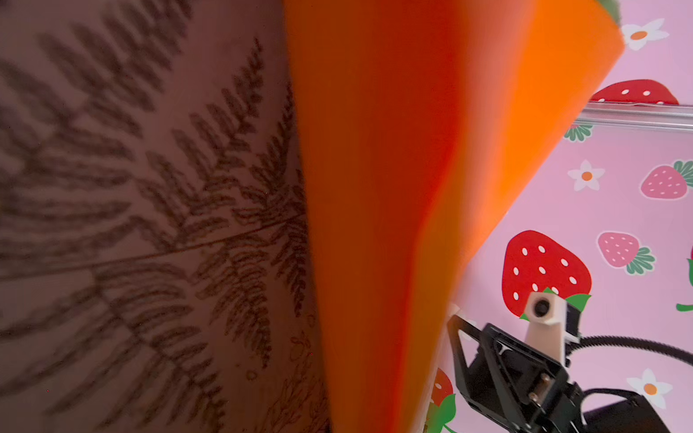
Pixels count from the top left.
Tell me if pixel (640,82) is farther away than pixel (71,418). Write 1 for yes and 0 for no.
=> 1
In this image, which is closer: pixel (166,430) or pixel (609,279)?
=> pixel (166,430)
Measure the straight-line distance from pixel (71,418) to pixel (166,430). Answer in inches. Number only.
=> 0.8
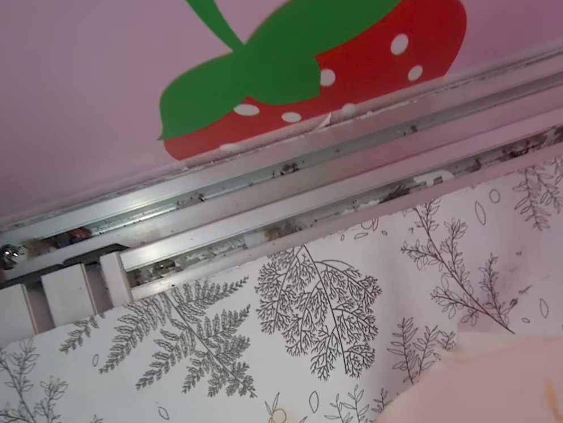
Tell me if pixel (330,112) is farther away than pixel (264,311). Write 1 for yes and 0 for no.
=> 1
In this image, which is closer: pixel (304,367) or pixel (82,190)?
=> pixel (304,367)
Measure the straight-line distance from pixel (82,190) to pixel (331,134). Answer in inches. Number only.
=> 5.7
